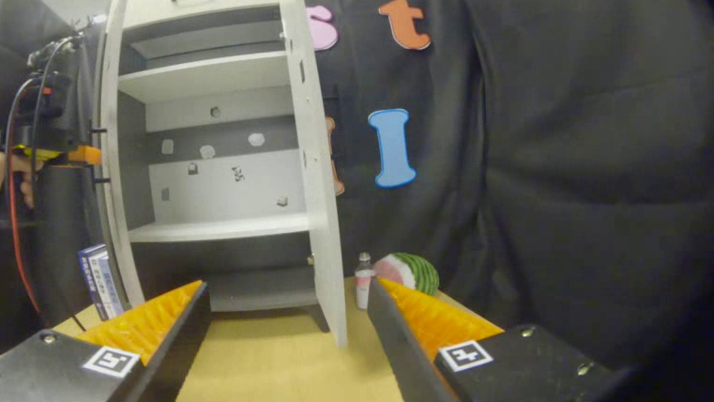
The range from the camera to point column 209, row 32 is sixty-five centimetres.
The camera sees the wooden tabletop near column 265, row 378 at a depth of forty-nine centimetres.
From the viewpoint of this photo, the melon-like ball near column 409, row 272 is eighty-three centimetres away.
